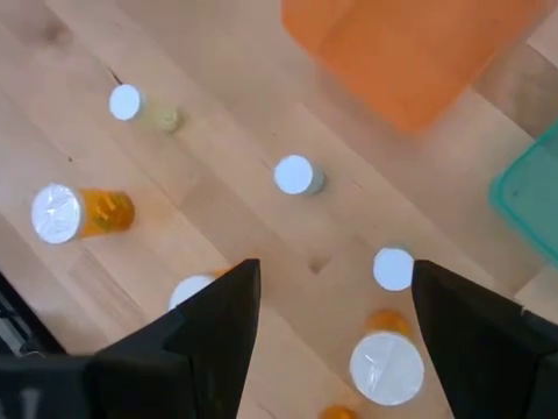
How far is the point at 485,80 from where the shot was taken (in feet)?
0.89

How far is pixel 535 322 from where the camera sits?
0.07m

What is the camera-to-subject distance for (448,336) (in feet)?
0.27

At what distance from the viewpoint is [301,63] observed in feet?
1.03

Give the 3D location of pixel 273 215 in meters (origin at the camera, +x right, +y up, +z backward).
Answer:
(-0.004, -0.005, -0.321)

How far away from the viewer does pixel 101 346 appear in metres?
0.37

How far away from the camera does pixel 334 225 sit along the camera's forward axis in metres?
0.31

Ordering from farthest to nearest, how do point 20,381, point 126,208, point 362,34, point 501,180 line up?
point 126,208 > point 362,34 > point 501,180 > point 20,381

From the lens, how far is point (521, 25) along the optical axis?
0.867 feet

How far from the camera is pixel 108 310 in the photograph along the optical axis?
0.37m

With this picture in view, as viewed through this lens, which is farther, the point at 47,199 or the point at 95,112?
the point at 95,112

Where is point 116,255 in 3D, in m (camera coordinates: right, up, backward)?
(-0.151, -0.043, -0.366)

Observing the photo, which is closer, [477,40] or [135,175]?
[477,40]

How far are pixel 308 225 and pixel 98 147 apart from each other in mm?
216

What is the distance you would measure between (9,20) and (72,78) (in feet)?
0.32

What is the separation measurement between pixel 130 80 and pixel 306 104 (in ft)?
0.56

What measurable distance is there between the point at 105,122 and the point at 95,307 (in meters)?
0.18

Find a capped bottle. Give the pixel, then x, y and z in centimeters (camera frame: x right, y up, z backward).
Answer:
[393, 269], at (7.3, -3.8, -23.5)
